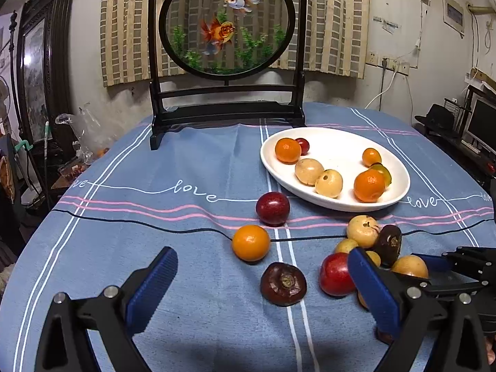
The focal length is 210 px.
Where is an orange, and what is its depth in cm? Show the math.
Position in the image: (251, 241)
Endpoints: (232, 243), (270, 243)
Span in pixels = 270 − 232 = 38 px
True span ≈ 3.7 cm
Distance from the camera = focal length × true span / span in pixels = 210 × 3.7 / 38 = 20.4 cm
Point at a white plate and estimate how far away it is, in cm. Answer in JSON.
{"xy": [339, 149], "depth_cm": 40.0}
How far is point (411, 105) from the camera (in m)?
1.076
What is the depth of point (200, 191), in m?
0.289
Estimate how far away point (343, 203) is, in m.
0.231
